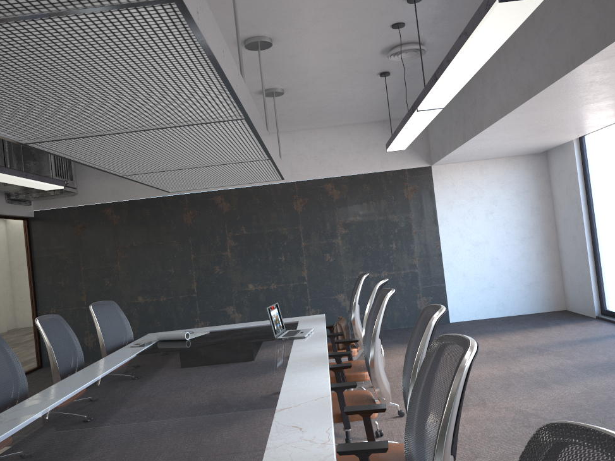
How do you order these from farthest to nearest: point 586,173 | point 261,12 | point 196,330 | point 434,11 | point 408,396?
point 586,173, point 196,330, point 434,11, point 261,12, point 408,396

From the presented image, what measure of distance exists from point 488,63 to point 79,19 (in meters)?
4.83

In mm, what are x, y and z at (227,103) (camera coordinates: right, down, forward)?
(-425, -680, 2988)

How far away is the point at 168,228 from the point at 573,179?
6257 mm

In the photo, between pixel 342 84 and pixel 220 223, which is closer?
pixel 342 84

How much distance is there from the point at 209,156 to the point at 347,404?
2.22m

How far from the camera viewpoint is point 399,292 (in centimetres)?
901

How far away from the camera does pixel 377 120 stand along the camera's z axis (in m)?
8.99

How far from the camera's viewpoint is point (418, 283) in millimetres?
8997

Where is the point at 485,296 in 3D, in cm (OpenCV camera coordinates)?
(286, 106, 897)

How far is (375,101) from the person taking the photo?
769cm

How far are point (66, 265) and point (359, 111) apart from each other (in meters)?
5.30

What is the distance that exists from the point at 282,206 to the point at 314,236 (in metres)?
0.72

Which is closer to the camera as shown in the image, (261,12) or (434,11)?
(261,12)

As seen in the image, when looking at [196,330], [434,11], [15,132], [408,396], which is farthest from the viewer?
[196,330]

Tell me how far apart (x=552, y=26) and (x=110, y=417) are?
13.2ft

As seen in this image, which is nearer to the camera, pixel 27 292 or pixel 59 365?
pixel 59 365

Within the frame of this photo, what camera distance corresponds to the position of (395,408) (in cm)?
492

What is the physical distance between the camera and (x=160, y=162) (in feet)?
15.1

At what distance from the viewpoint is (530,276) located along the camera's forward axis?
29.4 ft

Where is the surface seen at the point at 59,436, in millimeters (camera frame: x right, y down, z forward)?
(-1173, 974, 2674)

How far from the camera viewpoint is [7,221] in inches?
338

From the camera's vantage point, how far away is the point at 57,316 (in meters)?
4.89
